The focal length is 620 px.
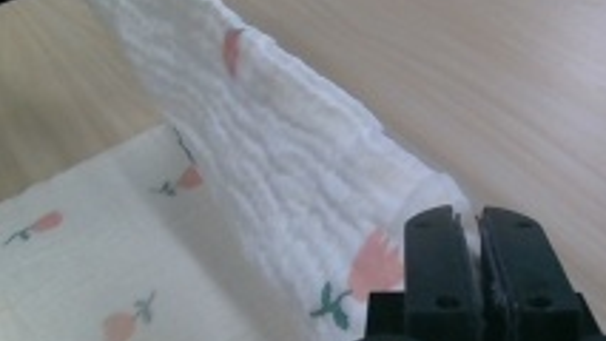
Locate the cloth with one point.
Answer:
(266, 149)

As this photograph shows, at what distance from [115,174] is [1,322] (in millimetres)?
97

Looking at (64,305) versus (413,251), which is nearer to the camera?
(413,251)

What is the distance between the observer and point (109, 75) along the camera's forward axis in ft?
1.463

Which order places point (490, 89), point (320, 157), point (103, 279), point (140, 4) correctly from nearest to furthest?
point (320, 157) → point (140, 4) → point (103, 279) → point (490, 89)

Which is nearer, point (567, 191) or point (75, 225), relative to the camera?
point (567, 191)

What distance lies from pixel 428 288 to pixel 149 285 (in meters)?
0.235

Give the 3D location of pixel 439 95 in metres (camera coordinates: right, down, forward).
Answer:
(0.079, -0.043, 0.350)

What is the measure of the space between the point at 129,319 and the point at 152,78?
111 mm

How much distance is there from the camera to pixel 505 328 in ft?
0.245

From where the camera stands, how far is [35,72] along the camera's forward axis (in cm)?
47.3

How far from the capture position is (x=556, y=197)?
274 mm

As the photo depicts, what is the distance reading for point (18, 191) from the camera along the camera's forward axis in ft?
1.222

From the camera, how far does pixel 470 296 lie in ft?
0.249

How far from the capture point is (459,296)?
7.6cm

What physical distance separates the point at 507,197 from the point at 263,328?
0.126 meters

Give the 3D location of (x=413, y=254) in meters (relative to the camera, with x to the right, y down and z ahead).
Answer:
(0.016, 0.012, 0.088)

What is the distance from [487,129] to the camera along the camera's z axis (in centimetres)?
32.0
